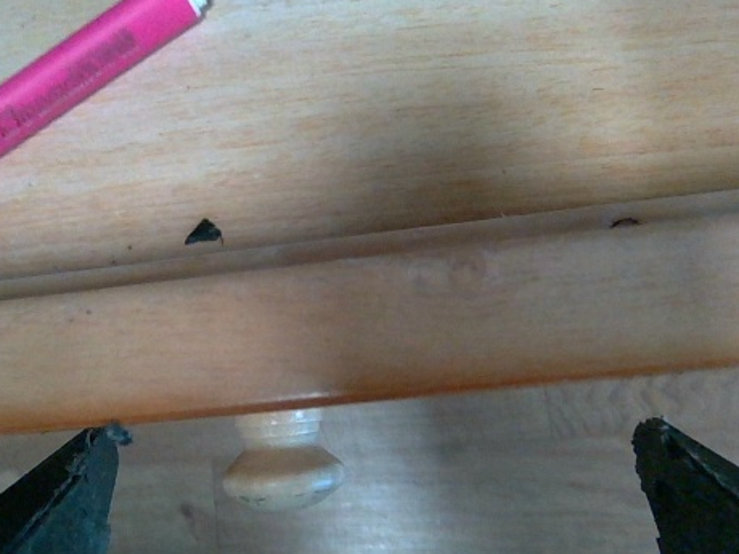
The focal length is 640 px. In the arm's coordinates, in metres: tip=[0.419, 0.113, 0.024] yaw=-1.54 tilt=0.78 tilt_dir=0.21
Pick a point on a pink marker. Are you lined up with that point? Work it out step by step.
Pink marker: at (15, 105)
Where the gripper would land, going straight down: (409, 445)
Offset right in the image ≈ -0.105 m
Offset up in the image ≈ 0.092 m
Image right, in the arm's axes = (cos(yaw), sin(yaw)) = (cos(-1.54), sin(-1.54)) = (0.031, -1.000)
Image up, in the arm's axes = (-sin(yaw), cos(yaw)) = (1.000, 0.031)
Move = offset right * image right + offset up * image up = -0.105 * (0.031, -1.000) + 0.092 * (1.000, 0.031) = (0.089, 0.108) m
Target = tip + move = (0.419, 0.113) + (0.089, 0.108) = (0.508, 0.221) m
Length of the move = sqrt(0.089^2 + 0.108^2) = 0.140 m
Lined up (within 0.02 m)? 0.140 >= 0.02, so no
